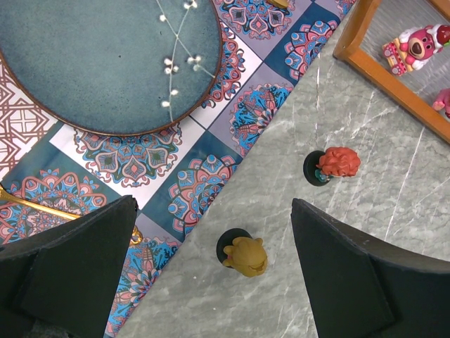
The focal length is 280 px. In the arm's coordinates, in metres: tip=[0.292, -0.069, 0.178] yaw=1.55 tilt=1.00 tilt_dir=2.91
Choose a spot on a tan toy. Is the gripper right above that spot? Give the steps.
Tan toy: at (241, 253)
Spot straight below the gripper: (174, 198)
Offset right in the image: about 0.063 m
Offset up in the image: about -0.055 m
Image right, in the arm's axes = (cos(yaw), sin(yaw)) = (cos(1.55), sin(1.55)) = (0.021, 1.000)
Image up, in the arm's axes = (-sin(yaw), cos(yaw)) = (-1.000, 0.021)
Move = offset right * image right + offset up * image up = 0.063 * (0.021, 1.000) + (-0.055) * (-1.000, 0.021) = (0.056, 0.062) m
New position = tip + move = (0.292, -0.069) + (0.056, 0.062) = (0.348, -0.007) m
Distance to move = sqrt(0.056^2 + 0.062^2) = 0.084 m
Lined up (within 0.02 m)? 0.084 >= 0.02, so no
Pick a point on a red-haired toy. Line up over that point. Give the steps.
Red-haired toy: at (339, 161)
Spot straight below the gripper: (174, 198)
Offset right in the image: about 0.179 m
Offset up in the image: about 0.043 m
Image right, in the arm's axes = (cos(yaw), sin(yaw)) = (cos(1.55), sin(1.55)) = (0.021, 1.000)
Image up, in the arm's axes = (-sin(yaw), cos(yaw)) = (-1.000, 0.021)
Move = offset right * image right + offset up * image up = 0.179 * (0.021, 1.000) + 0.043 * (-1.000, 0.021) = (-0.039, 0.180) m
New position = tip + move = (0.292, -0.069) + (-0.039, 0.180) = (0.253, 0.111) m
Distance to move = sqrt((-0.039)^2 + 0.180^2) = 0.184 m
Lined up before moving (within 0.02 m)? 0.184 >= 0.02, so no
